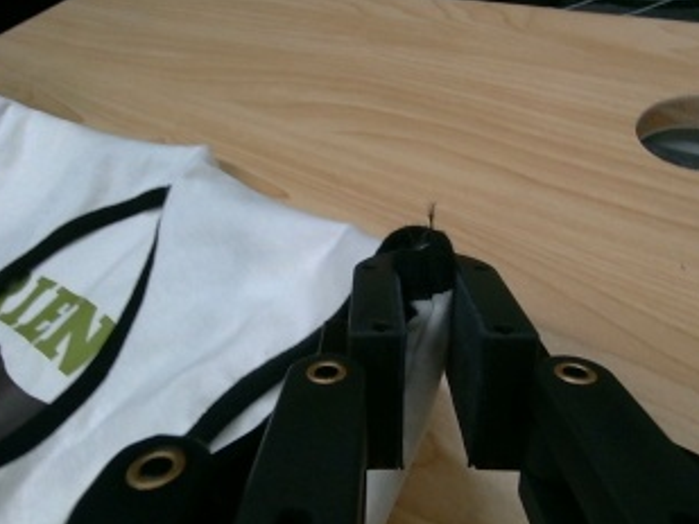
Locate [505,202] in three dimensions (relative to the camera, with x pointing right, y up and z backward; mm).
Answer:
(61, 23, -188)

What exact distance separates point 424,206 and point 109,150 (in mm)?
162

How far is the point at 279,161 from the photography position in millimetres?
239

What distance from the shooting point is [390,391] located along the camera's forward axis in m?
0.075

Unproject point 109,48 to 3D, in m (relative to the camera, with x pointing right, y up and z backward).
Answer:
(-0.183, 0.164, -0.383)

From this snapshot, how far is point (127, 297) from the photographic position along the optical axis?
190 mm

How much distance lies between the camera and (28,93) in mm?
361

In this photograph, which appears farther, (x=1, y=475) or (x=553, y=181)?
(x=553, y=181)

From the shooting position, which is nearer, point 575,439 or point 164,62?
point 575,439

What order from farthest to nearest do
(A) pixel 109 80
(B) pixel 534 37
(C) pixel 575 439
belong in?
1. (A) pixel 109 80
2. (B) pixel 534 37
3. (C) pixel 575 439

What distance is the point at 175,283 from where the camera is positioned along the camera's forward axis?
183mm

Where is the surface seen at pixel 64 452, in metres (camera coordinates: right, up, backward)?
(-0.085, -0.057, -0.151)

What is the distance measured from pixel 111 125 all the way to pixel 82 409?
7.74 inches

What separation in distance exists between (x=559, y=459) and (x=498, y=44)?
25.6 centimetres

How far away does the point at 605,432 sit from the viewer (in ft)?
0.186

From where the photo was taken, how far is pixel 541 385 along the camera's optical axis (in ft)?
0.220

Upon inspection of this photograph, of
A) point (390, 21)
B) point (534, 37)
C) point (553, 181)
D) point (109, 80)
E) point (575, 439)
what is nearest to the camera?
point (575, 439)

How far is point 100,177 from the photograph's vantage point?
0.242 metres

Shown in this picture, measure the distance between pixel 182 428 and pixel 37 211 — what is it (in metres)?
0.161

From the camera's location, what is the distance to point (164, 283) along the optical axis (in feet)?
0.606

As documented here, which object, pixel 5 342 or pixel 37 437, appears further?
pixel 5 342

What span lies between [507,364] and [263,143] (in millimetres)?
206

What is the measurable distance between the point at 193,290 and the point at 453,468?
106 mm
